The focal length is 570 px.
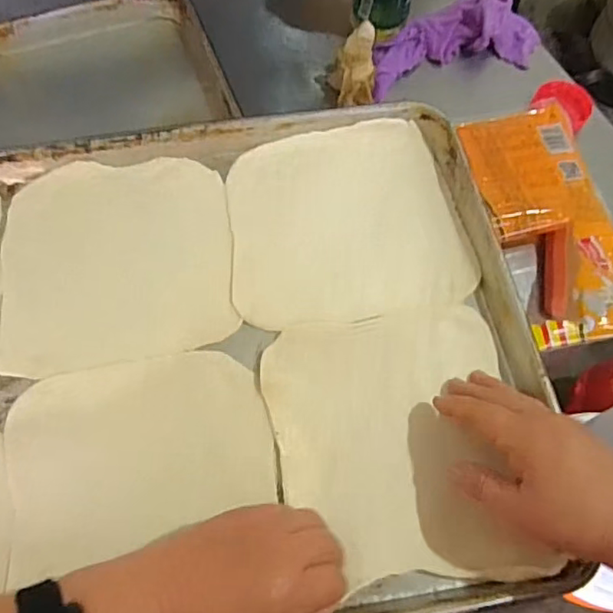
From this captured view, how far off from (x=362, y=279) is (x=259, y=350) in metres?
0.107

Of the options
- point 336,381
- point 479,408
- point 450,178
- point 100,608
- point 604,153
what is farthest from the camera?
point 604,153

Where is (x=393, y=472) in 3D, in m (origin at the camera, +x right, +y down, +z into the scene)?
(0.062, 0.118, 0.405)

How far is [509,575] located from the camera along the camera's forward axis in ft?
1.218

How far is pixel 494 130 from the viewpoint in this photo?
2.142 feet

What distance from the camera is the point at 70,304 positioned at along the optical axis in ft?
1.449

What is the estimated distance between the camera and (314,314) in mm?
458

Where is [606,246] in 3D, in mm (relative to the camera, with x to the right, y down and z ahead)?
(292, -57, 588)

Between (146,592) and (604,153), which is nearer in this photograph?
(146,592)

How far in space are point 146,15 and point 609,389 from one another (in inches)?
41.26

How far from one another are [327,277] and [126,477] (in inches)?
8.76

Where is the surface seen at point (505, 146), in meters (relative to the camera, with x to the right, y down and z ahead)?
(0.212, -0.170, 0.644)

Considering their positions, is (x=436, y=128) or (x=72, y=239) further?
(x=436, y=128)

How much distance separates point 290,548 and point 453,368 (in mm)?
196

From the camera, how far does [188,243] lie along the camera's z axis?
47.4 cm

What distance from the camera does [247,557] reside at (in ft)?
0.991

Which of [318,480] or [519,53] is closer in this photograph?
[318,480]

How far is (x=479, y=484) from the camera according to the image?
0.355 metres

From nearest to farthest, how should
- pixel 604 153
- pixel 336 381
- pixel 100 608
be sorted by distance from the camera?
1. pixel 100 608
2. pixel 336 381
3. pixel 604 153

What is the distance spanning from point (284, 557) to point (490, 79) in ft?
2.176

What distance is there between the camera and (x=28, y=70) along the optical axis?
0.590 meters

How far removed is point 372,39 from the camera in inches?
27.58

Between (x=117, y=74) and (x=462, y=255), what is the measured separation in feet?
1.334
